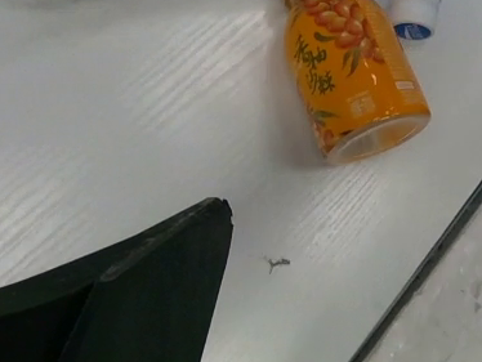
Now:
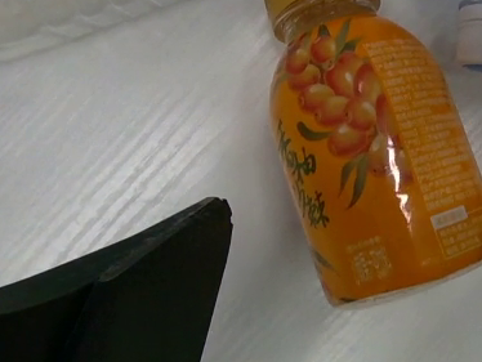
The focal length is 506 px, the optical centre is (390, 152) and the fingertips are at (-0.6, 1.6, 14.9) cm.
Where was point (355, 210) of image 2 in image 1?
[352, 77]
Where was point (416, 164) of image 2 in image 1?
[385, 55]
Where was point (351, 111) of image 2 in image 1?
[348, 25]
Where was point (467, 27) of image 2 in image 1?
[398, 2]
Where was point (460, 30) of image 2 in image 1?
[392, 5]
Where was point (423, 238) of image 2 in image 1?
[392, 92]
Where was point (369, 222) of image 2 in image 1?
[361, 83]
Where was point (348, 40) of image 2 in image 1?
out of view
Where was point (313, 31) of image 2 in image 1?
out of view
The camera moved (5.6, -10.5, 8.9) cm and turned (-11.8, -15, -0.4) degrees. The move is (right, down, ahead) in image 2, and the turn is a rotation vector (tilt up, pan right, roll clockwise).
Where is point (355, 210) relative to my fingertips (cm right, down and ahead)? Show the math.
Match in image 1: (352, 77)
Lens distortion: small
Without the rotation = (352, 77) rotated by (11.8, 15, 0.4) degrees = (489, -37)
Parallax in y = -37 - 210 = -247 px
Pixels from centre = -37 - 152 = -189 px
Depth = (focal length * move down - pixels from centre * move ahead) / parallax = (506 * (-10.5) - (-189) * 8.9) / (-247) = (-5313 - (-1682.1)) / (-247) = -3630.9 / (-247) = 14.7 cm
Right of the camera = (x - centre x) * depth / focal length = (355 - 390) * 14.7 / 506 = -1.0 cm
Down from the camera = (y - centre y) * depth / focal length = (210 - 152) * 14.7 / 506 = 1.7 cm
From the fingertips = (right, down, depth) - fingertips = (-1.0, 1.7, 14.7) - (-0.6, 1.6, 14.9) = (-0.4, 0.1, -0.2) cm
Between the fingers? yes
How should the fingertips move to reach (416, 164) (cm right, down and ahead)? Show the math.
Match in image 1: (385, 55)
Lens distortion: small
Without the rotation = (385, 55) rotated by (11.8, 15, 0.4) degrees = (526, -65)
Parallax in y = -65 - 164 = -229 px
Pixels from centre = -65 - 152 = -217 px
Depth = (focal length * move down - pixels from centre * move ahead) / parallax = (506 * (-10.5) - (-217) * 8.9) / (-229) = (-5313 - (-1931.3)) / (-229) = -3381.7 / (-229) = 14.8 cm
Right of the camera = (x - centre x) * depth / focal length = (416 - 390) * 14.8 / 506 = 0.8 cm
Down from the camera = (y - centre y) * depth / focal length = (164 - 152) * 14.8 / 506 = 0.4 cm
From the fingertips = (right, down, depth) - fingertips = (0.8, 0.4, 14.8) - (-0.6, 1.6, 14.9) = (1.4, -1.2, -0.1) cm
Between the fingers? maybe
